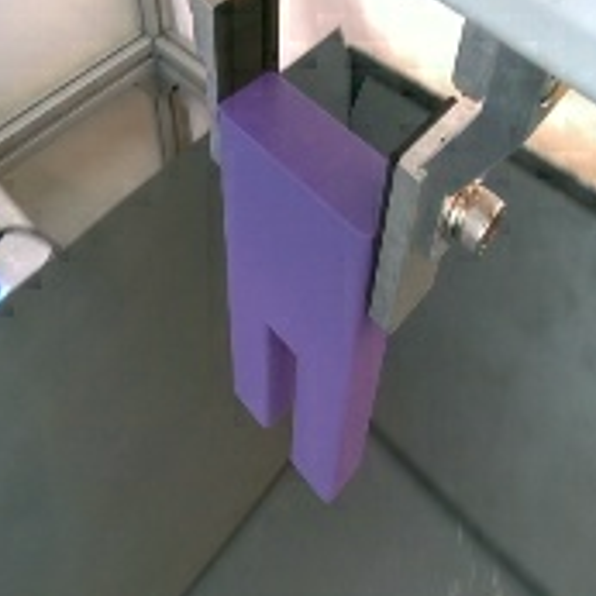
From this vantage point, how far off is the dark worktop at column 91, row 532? 14.2 inches
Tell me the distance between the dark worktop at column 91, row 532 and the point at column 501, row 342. 12.7 inches
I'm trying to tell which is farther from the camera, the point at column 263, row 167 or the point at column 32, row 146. The point at column 32, row 146
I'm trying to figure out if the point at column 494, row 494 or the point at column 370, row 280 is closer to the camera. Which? The point at column 370, row 280
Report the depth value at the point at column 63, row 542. 13.8 inches
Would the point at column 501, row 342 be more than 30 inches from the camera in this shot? No
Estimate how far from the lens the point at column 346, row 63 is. 19.7 inches
